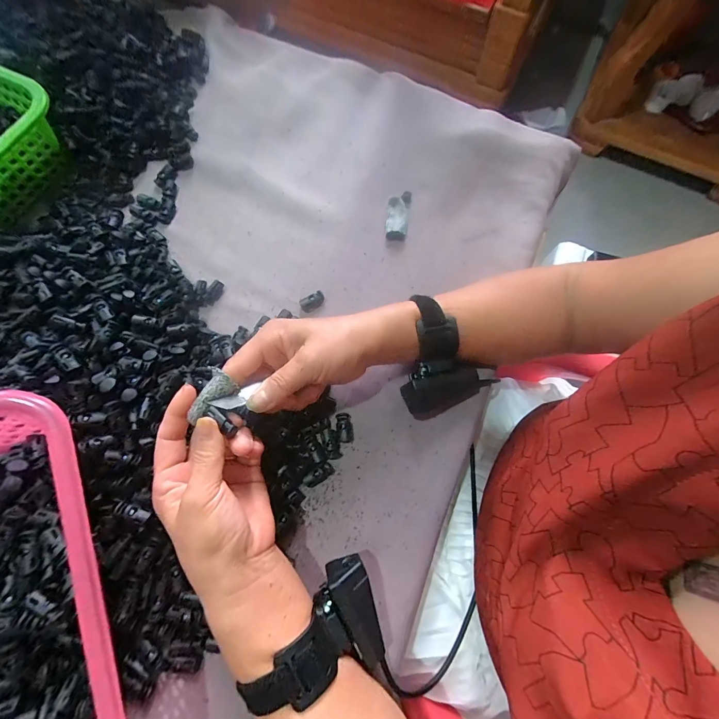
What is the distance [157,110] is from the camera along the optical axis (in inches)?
16.94

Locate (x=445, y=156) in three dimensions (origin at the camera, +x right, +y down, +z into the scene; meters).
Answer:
(0.111, -0.260, 0.449)

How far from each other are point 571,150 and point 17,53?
0.69 m

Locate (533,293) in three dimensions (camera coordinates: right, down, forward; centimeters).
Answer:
(15.5, -5.9, 31.3)

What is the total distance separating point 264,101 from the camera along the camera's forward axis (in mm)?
471

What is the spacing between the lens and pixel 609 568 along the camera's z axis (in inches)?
8.20

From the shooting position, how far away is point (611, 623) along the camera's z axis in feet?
0.65

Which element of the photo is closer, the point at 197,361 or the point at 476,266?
the point at 197,361

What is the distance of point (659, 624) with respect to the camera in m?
0.19

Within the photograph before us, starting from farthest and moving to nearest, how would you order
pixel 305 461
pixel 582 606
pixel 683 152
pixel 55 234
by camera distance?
1. pixel 683 152
2. pixel 55 234
3. pixel 305 461
4. pixel 582 606

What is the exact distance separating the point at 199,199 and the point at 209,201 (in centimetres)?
1.3

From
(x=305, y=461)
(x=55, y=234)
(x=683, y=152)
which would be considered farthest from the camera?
(x=683, y=152)

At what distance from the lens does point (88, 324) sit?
33.2cm

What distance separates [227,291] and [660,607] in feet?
1.40

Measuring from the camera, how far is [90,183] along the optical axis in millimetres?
412

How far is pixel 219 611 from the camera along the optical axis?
0.741 ft

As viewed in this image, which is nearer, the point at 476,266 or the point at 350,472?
the point at 350,472

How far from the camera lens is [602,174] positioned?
1.19 metres

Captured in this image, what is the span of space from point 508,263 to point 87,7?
64.0cm

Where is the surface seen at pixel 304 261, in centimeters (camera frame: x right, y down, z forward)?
(-6.3, -11.3, 40.4)

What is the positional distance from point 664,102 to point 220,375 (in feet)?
5.12

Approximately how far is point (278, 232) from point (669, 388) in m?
0.38

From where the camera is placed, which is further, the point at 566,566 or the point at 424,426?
the point at 424,426
